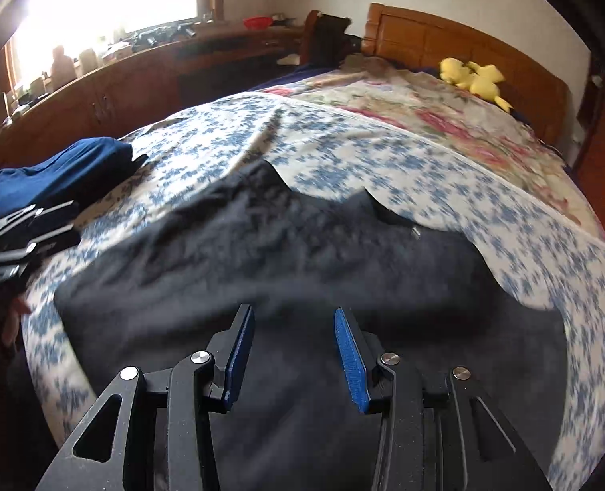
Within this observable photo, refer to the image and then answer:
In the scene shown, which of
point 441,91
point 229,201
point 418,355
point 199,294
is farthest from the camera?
point 441,91

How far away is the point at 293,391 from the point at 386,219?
0.757 feet

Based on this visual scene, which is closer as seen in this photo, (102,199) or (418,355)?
(418,355)

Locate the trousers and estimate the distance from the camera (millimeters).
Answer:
(280, 255), 245 millimeters

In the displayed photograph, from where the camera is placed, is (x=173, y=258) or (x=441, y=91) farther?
(x=441, y=91)

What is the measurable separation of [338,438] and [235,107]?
2.409ft

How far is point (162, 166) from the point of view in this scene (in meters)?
0.398

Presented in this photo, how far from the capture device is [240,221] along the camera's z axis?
0.265 meters

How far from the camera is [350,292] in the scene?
0.692ft

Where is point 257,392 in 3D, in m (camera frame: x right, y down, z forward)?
(-0.033, 0.110, 0.158)

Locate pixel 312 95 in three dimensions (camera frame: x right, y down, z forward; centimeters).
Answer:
(3.6, -48.3, 68.6)

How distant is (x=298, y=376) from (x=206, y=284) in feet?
0.377

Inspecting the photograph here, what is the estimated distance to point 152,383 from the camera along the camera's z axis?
0.197ft

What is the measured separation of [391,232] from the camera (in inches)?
10.37

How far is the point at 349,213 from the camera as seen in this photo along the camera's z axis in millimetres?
292

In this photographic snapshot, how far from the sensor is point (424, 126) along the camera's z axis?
23.67 inches

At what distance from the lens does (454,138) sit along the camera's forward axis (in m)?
0.588

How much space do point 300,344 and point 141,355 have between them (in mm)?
138
